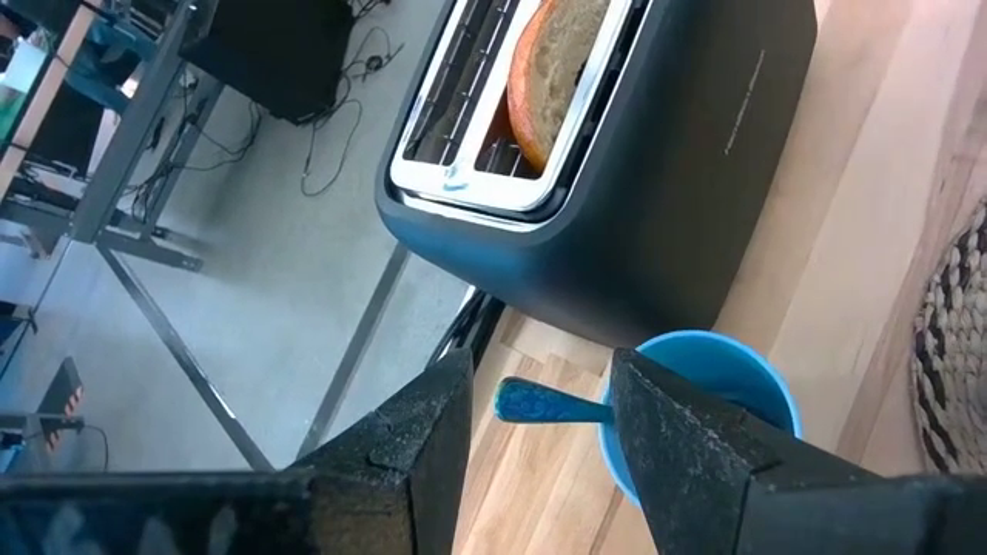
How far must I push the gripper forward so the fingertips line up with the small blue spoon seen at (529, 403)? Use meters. 0.072 meters
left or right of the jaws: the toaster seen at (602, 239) right
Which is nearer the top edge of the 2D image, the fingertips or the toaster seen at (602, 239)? the toaster seen at (602, 239)
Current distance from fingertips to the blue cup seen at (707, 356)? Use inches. 5.5 inches
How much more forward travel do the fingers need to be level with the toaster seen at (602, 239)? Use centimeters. 8.1 centimeters
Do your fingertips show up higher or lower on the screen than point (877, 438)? higher
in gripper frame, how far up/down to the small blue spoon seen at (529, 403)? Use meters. down 0.056 meters
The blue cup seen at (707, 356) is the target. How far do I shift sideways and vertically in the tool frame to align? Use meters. right 0.082 meters / down 0.051 meters
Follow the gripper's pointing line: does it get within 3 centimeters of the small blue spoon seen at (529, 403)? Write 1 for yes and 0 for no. 0
